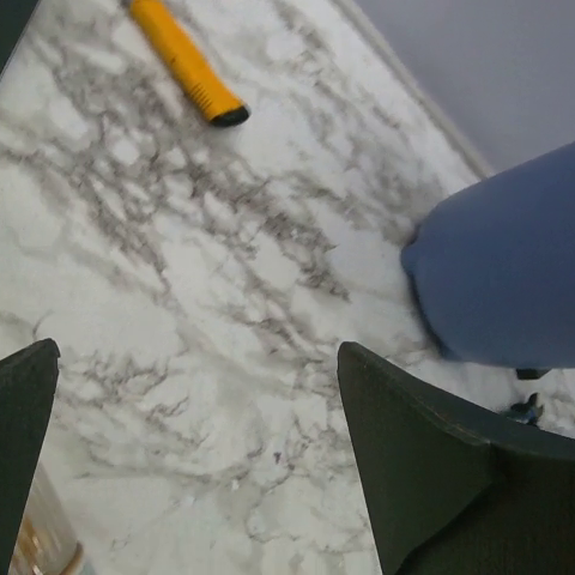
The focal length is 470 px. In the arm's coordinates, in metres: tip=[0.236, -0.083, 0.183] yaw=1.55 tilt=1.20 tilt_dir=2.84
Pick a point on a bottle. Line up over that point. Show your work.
Bottle: at (48, 548)
Going straight down, the gripper lands at: (43, 379)
Offset right in the image ≈ -0.003 m
Offset up in the image ≈ -0.085 m
Image right, in the arm's axes = (cos(yaw), sin(yaw)) = (cos(1.55), sin(1.55)) = (0.021, 1.000)
Image up, in the arm's axes = (-sin(yaw), cos(yaw)) = (-1.000, 0.021)
Move = offset right × image right + offset up × image up = -0.003 × (0.021, 1.000) + (-0.085) × (-1.000, 0.021) = (0.085, -0.005) m
New position = tip + move = (0.236, -0.083) + (0.085, -0.005) = (0.321, -0.088) m
Length of the move = √(0.085² + (-0.005)²) = 0.085 m
Lined up already (within 0.02 m)? 0.085 ≥ 0.02, so no
